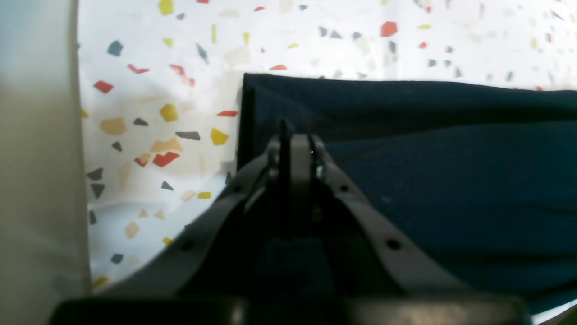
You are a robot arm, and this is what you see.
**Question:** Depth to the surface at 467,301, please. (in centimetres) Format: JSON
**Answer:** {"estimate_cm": 3.8}

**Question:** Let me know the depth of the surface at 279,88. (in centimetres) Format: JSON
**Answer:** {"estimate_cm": 17.2}

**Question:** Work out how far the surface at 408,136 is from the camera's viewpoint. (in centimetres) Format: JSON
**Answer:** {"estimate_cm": 18.7}

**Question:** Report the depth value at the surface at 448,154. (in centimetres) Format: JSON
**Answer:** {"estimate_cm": 19.1}

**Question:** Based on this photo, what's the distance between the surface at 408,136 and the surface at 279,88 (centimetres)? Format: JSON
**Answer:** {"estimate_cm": 10.4}

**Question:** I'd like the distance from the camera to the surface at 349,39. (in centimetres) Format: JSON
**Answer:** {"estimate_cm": 19.1}

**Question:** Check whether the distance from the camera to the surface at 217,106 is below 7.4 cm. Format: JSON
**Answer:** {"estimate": false}

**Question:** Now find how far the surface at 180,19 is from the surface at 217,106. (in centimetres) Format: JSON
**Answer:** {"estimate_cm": 6.4}

